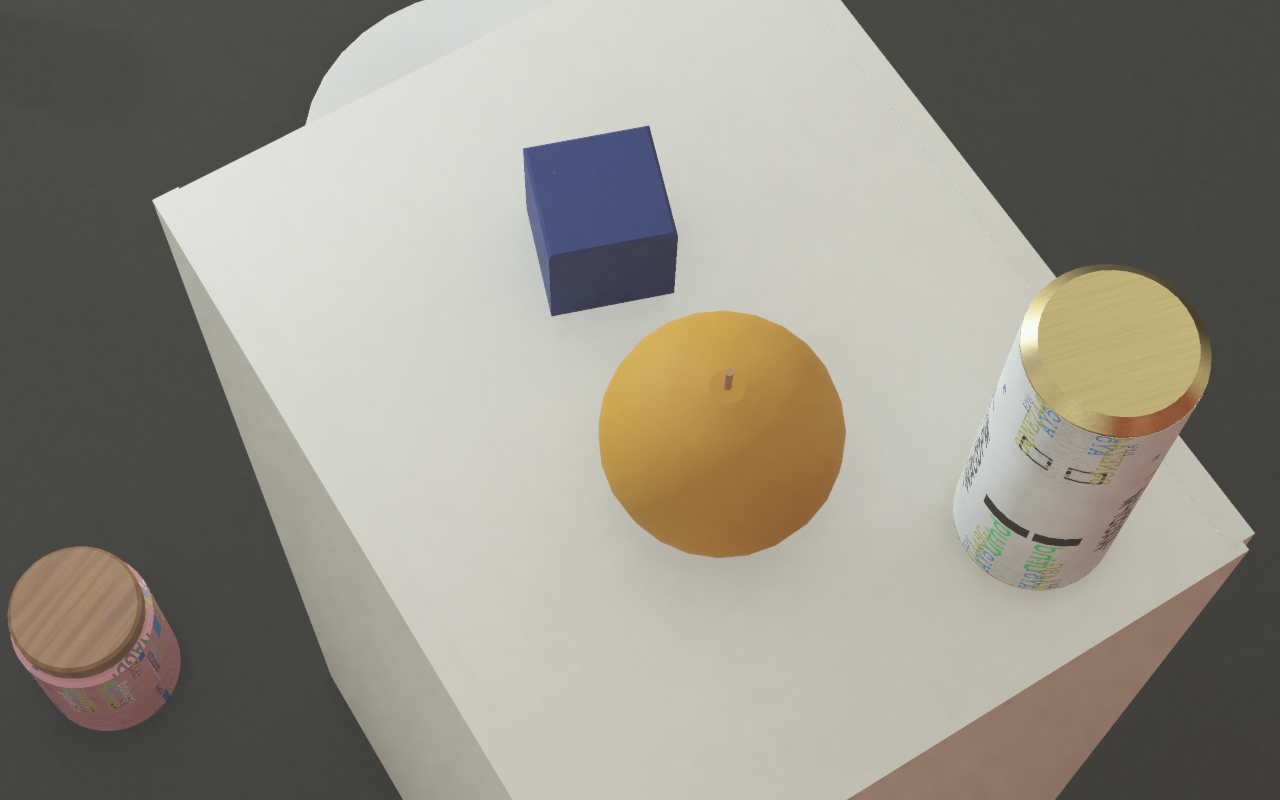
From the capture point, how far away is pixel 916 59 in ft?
4.80

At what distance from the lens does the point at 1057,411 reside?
1.957ft

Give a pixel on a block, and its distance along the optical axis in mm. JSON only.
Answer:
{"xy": [600, 220], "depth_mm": 718}

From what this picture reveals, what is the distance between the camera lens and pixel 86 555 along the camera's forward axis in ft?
3.91

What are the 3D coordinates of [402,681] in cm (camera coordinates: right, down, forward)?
(-9.1, 10.8, 83.5)

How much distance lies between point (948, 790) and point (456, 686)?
0.20 meters

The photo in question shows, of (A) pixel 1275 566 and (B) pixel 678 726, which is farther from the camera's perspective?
(A) pixel 1275 566

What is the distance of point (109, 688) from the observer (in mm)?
1194

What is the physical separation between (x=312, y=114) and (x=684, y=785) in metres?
0.83

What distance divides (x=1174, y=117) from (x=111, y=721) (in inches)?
30.71

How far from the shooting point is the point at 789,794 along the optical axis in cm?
68.4

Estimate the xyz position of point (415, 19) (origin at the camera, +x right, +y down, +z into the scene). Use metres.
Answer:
(-0.149, -0.253, 1.453)

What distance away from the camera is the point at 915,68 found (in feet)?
4.79

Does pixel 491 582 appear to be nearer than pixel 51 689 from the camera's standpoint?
Yes

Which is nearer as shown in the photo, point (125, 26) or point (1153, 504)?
point (1153, 504)

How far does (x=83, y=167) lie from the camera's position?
4.654 feet

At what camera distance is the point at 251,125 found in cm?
143.4

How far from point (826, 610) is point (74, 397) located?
0.77 meters

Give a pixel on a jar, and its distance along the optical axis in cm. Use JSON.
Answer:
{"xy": [94, 638], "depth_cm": 117.2}
